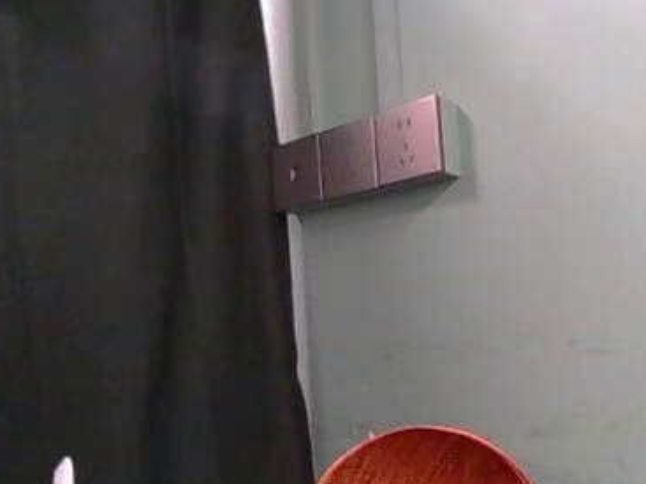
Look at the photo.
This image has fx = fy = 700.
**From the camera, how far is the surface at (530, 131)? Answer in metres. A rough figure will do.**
0.72 metres

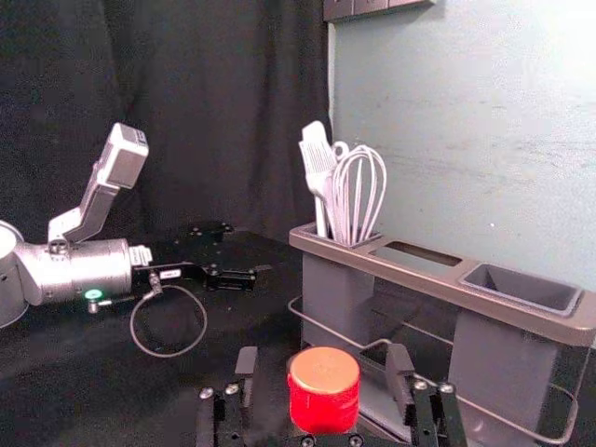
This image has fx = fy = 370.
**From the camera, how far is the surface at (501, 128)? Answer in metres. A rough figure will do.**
0.71 metres

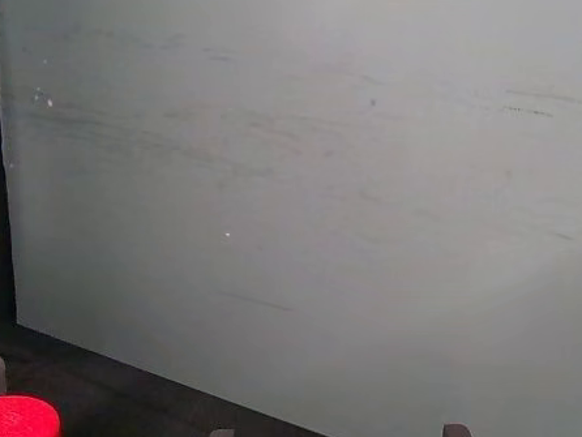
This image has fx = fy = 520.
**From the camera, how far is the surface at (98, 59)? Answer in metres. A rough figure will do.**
0.76 metres

